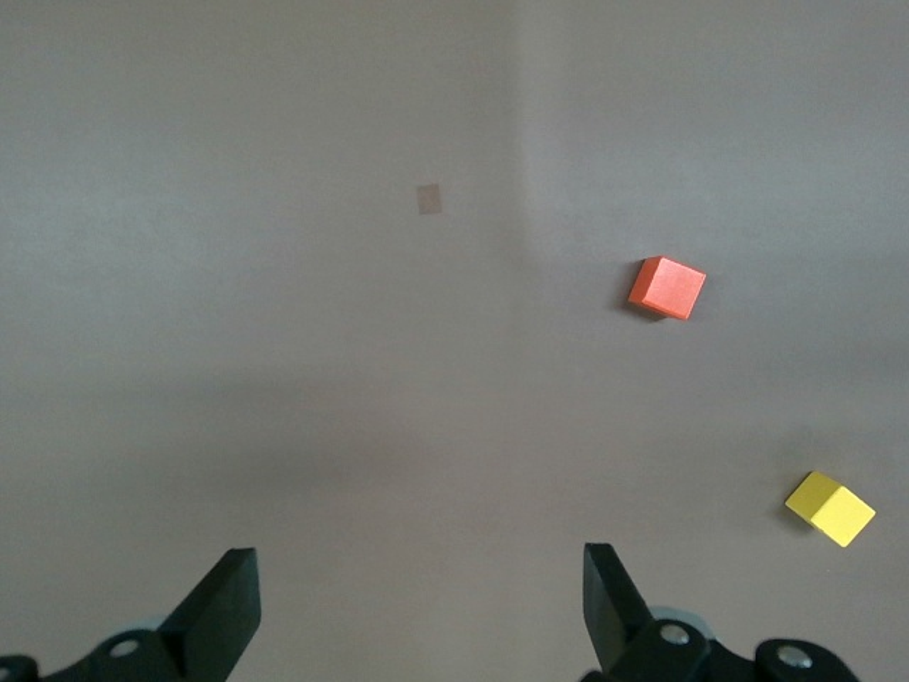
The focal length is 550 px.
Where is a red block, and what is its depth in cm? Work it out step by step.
Pixel: (668, 284)
Edge pixels: (638, 274), (695, 299)
Apparent span = sqrt((695 - 638)^2 + (299 - 274)^2) = 62 px
Actual span: about 6.1 cm
Depth = focal length * actual span / apparent span = 550 * 6.1 / 62 = 54.1 cm
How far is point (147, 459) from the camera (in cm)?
60.3
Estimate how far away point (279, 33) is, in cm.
55.1
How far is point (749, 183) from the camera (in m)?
0.575
